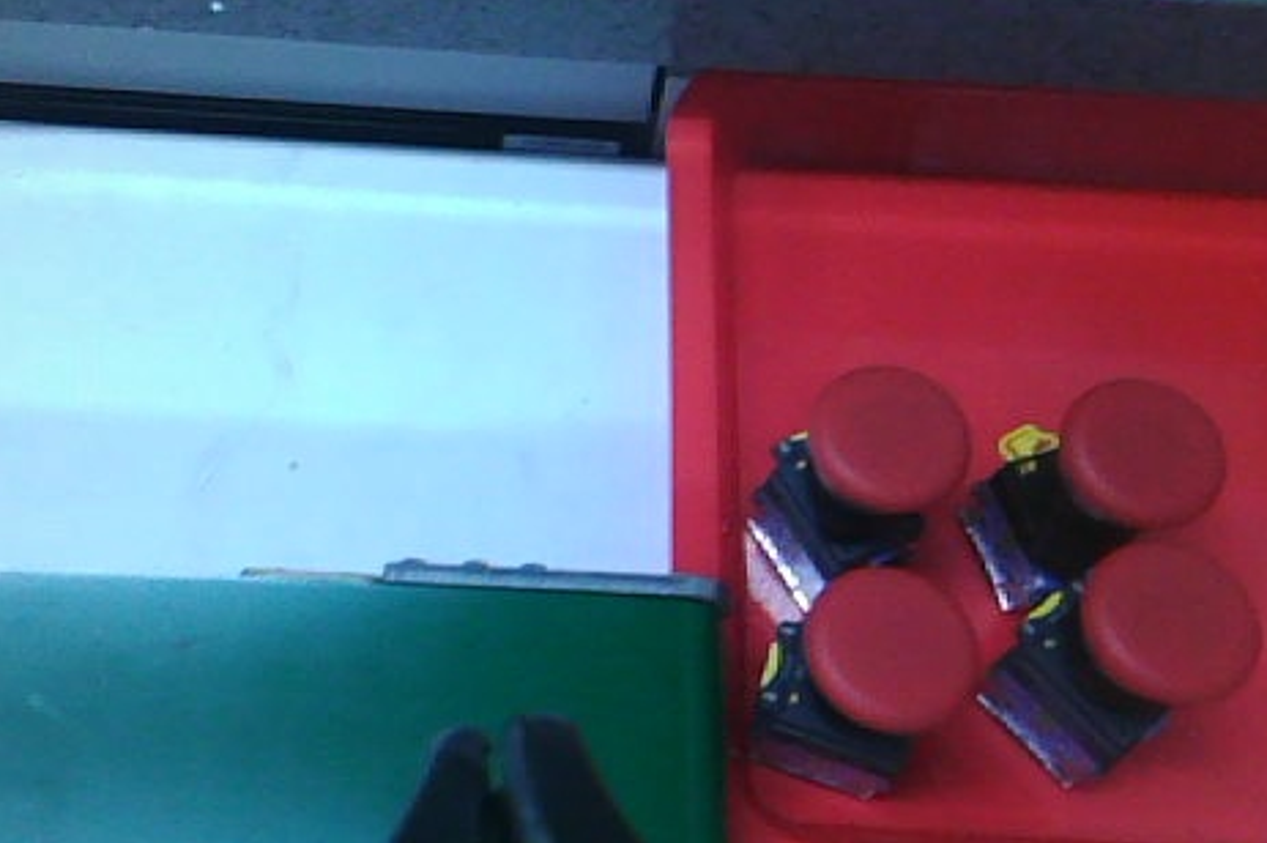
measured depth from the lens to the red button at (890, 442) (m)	0.32
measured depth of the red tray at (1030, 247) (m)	0.43
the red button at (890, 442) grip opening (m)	0.04
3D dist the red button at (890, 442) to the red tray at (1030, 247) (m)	0.15
